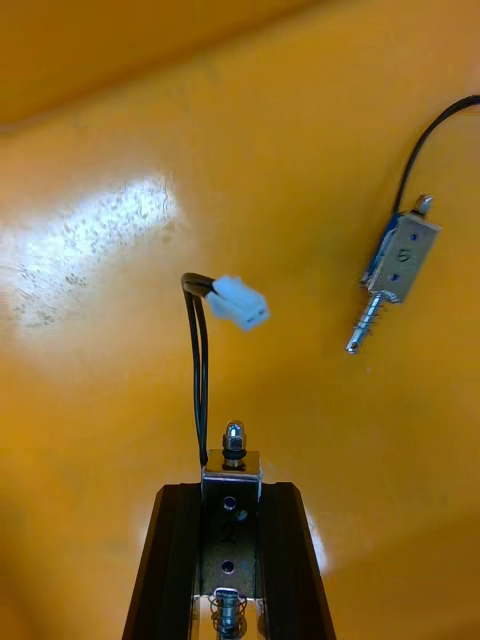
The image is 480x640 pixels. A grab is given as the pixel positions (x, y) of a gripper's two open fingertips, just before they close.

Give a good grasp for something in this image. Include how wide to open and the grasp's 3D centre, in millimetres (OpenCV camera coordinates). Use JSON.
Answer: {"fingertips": [[331, 264], [417, 305]], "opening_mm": 38, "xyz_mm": [55, -9, 149]}

